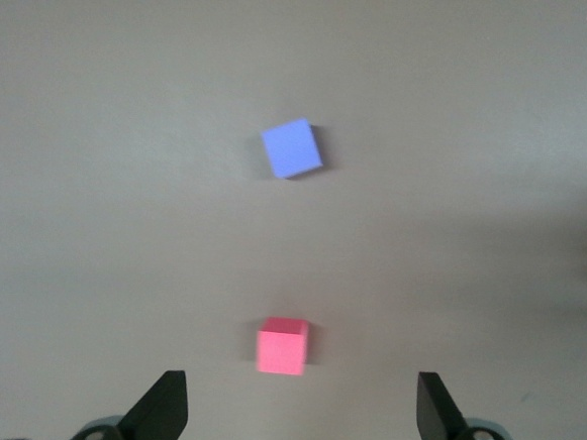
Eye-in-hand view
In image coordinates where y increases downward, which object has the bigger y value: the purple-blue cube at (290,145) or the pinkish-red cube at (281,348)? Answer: the pinkish-red cube
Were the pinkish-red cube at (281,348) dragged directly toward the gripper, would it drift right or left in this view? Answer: right
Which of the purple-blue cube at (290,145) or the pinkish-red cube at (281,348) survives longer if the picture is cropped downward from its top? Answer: the pinkish-red cube
